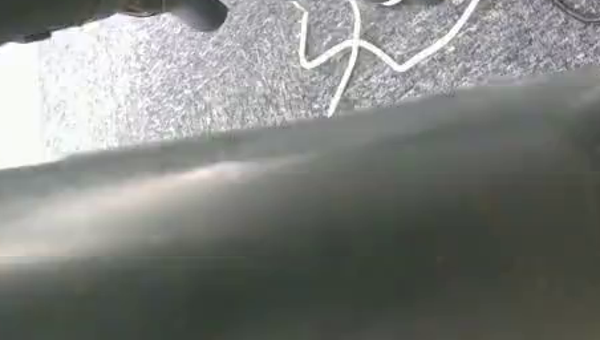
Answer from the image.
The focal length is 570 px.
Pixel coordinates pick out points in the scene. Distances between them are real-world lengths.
spatial distance pixel (255, 4) to pixel (155, 90): 328 mm.
Euclidean pixel (228, 105)–pixel (356, 23): 305 mm.
camera range to pixel (356, 23): 860 mm.
pixel (282, 102) depth: 952 mm.
pixel (305, 98) distance from lens: 915 mm.
nearer item, pixel (255, 4) vs pixel (53, 73): Pixel (255, 4).
